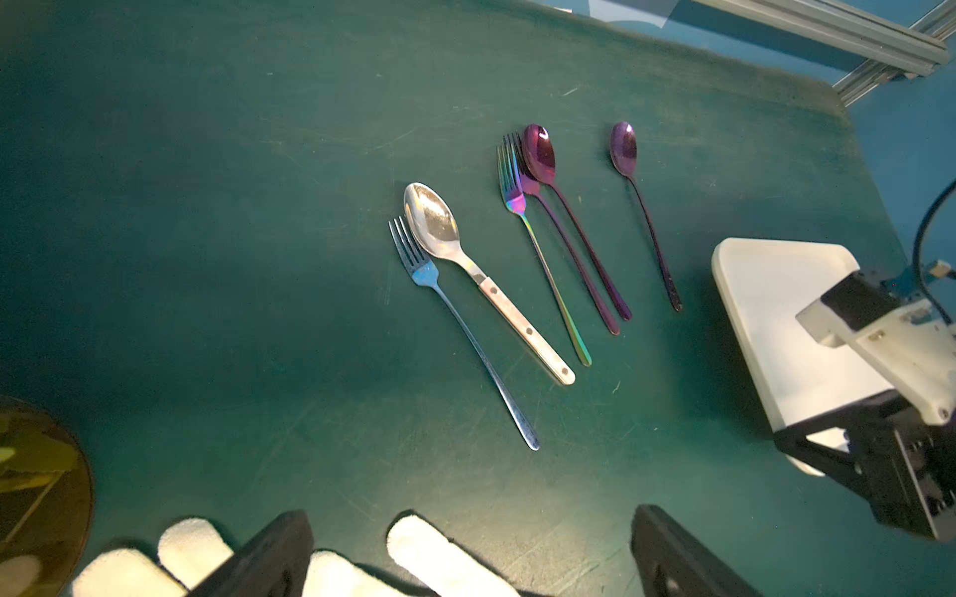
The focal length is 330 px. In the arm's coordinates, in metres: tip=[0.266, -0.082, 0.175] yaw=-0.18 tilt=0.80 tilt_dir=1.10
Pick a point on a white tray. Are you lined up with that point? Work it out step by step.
White tray: at (766, 311)
Spot straight below the gripper: (409, 455)
Gap right in the image: about 0.323 m
Gap up in the image: about 0.116 m
Image right, in the arm's axes = (cos(yaw), sin(yaw)) = (cos(-0.18), sin(-0.18)) = (0.984, -0.179)
Image up, in the arm's axes = (-sin(yaw), cos(yaw)) = (0.179, 0.984)
Move = gap right * image right + gap up * image up = 0.323 * (0.984, -0.179) + 0.116 * (0.179, 0.984) = (0.339, 0.056) m
New position = tip + move = (0.266, -0.082) + (0.339, 0.056) = (0.605, -0.026) m
Length of the move = sqrt(0.339^2 + 0.056^2) = 0.344 m
Lined up (within 0.02 m)? 0.344 >= 0.02, so no
